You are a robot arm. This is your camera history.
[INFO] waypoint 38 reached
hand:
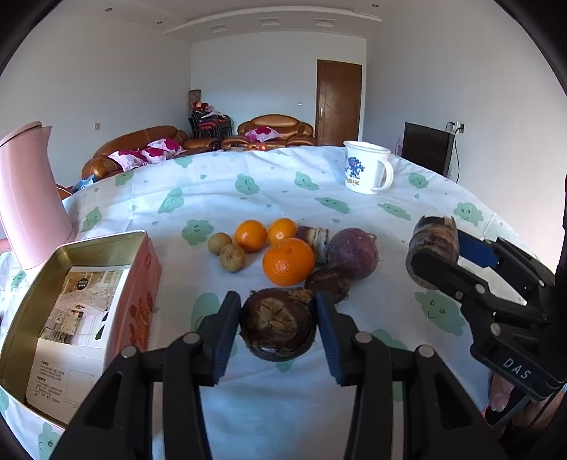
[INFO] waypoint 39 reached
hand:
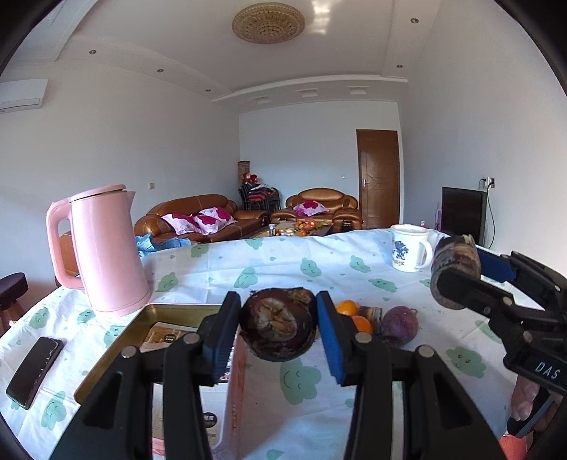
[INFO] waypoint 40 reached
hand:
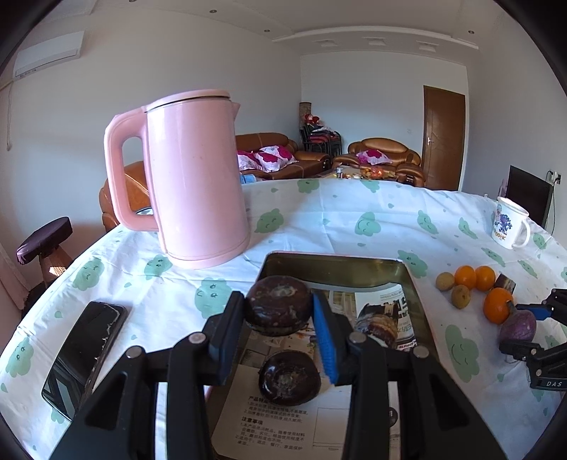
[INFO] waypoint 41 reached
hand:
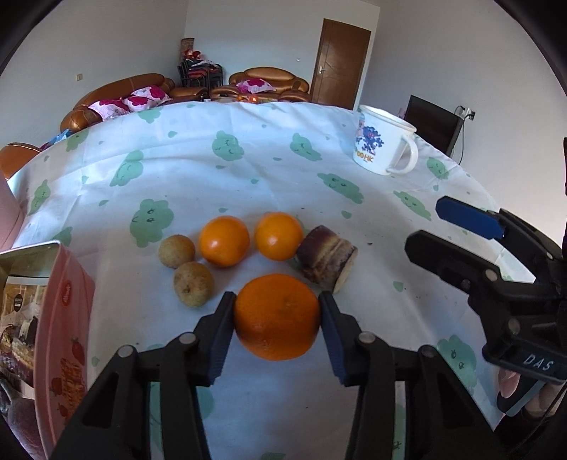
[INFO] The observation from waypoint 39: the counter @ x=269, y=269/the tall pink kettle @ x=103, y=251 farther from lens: the counter
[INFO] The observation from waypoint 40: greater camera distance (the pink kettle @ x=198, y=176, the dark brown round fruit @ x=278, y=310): the pink kettle
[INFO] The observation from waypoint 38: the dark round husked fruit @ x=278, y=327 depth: 0.097m
